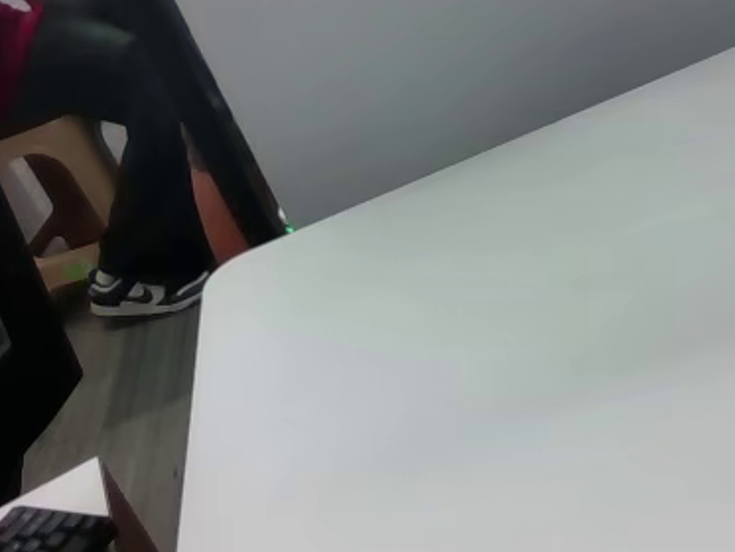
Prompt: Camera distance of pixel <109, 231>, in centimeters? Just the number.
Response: 236.4

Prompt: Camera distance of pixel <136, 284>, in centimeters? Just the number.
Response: 236.6

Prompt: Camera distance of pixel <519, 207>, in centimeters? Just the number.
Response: 66.4

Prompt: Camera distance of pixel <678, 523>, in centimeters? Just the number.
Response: 42.4

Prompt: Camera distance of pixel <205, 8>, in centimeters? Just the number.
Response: 79.1

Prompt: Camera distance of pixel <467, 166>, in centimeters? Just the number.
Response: 73.8

